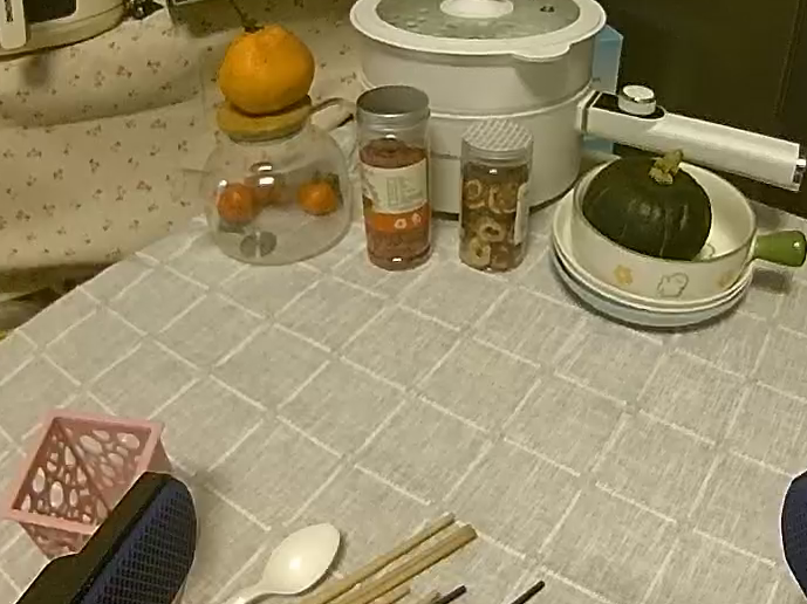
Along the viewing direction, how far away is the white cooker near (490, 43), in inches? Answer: 22.2
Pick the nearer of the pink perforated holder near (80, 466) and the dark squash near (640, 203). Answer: pink perforated holder
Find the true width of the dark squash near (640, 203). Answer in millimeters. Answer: 99
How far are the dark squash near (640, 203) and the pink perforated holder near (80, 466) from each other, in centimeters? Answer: 42.6
